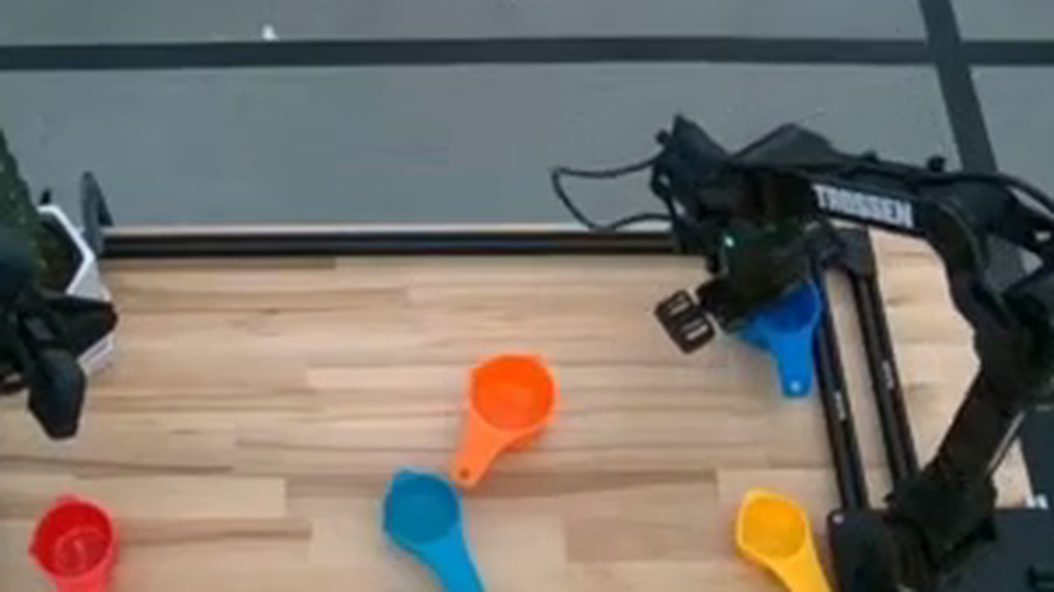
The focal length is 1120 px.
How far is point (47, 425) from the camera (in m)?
0.731
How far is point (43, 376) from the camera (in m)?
0.717
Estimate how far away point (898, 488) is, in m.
0.922
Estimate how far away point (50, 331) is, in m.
0.758
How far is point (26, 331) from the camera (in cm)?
75.1
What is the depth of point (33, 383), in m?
0.730
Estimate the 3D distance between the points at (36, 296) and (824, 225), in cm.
70.3
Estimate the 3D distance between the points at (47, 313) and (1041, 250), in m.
0.679
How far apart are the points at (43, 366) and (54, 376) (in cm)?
1.3
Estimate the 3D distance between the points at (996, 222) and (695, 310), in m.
0.325
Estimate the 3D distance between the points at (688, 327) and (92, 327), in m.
0.544
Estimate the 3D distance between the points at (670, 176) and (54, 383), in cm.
56.8
